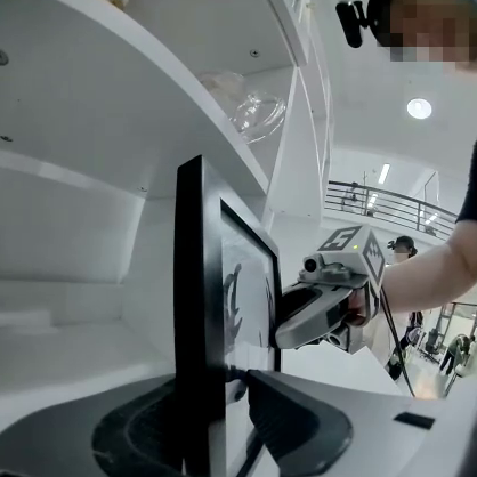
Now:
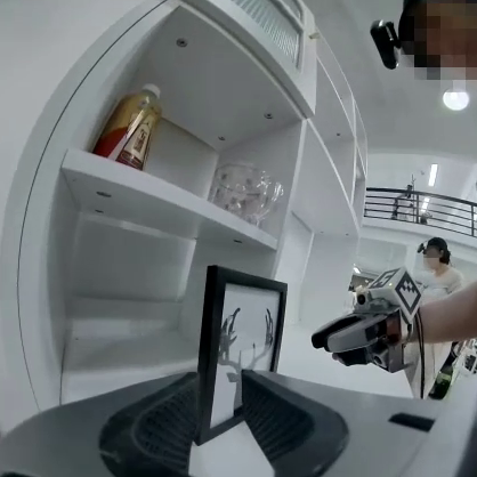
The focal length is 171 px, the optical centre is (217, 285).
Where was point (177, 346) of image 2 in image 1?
[121, 343]
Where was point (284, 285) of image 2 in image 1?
[276, 248]
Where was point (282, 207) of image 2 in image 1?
[274, 143]
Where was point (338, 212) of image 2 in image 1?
[306, 188]
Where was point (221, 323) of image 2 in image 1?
moved
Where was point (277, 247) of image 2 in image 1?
[268, 191]
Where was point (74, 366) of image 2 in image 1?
out of view
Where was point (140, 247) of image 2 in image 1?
[67, 203]
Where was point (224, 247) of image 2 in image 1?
hidden
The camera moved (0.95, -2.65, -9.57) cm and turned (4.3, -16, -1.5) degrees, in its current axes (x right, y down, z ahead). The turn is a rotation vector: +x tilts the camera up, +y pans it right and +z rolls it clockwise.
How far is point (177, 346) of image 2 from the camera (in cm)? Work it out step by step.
In image 1: (121, 343)
Lens distortion: too large to triangulate
Depth by eye ≈ 35.6 cm
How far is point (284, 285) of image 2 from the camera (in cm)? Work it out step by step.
In image 1: (276, 248)
Lens distortion: small
Without the rotation = (276, 248) rotated by (-4.3, 16, 1.5) degrees = (336, 259)
Shift in x = 336 - 284 = 52 px
Pixels from centre = 336 - 217 = 119 px
Depth = (focal length · move right - pixels from centre · move ahead) / shift = (171 · 0.95 - 119 · (-9.57)) / 52 = (162.45 - (-1138.83)) / 52 = 1301.28 / 52 = 25.0 cm
